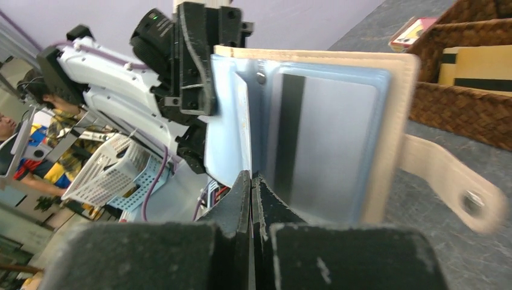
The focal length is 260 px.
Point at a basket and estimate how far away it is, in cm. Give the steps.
Location: (118, 172)
Edges: (97, 205), (141, 146)
Apparent span = √((141 − 97)² + (205 − 146)²) = 74 px
True span ≈ 23.9 cm
Distance from the camera = focal length × true span / apparent span = 260 × 23.9 / 74 = 84.0 cm
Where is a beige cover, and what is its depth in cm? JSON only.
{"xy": [450, 174], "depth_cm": 11.9}
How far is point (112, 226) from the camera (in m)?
0.034
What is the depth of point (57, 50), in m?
0.407
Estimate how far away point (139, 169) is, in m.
0.824
